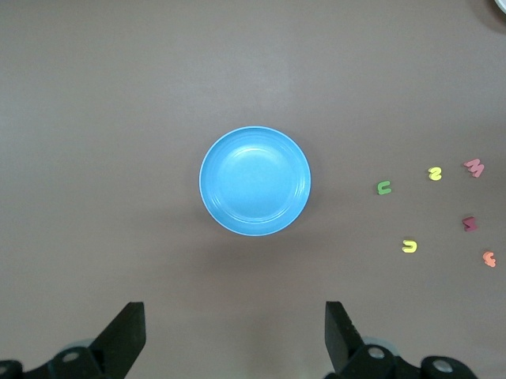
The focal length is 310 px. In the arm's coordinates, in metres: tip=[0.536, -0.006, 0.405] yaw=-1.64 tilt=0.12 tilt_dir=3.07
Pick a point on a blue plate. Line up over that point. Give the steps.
Blue plate: at (254, 181)
Where the gripper would land: (249, 180)
Error right in the image ≈ 0.009 m
Error up in the image ≈ -0.001 m
Image right, in the arm's axes = (cos(yaw), sin(yaw)) = (cos(-1.64), sin(-1.64)) = (-0.069, -0.998)
Image up, in the arm's axes = (-sin(yaw), cos(yaw)) = (0.998, -0.069)
Move = error right × image right + error up × image up = 0.009 × (-0.069, -0.998) + (-0.001) × (0.998, -0.069) = (-0.002, -0.009) m
Goal = tip + move = (0.536, -0.006) + (-0.002, -0.009) = (0.534, -0.015) m
Distance to move = √((-0.002)² + (-0.009)²) = 0.009 m
Lined up before the move (within 0.02 m)? 0.009 < 0.02, so yes
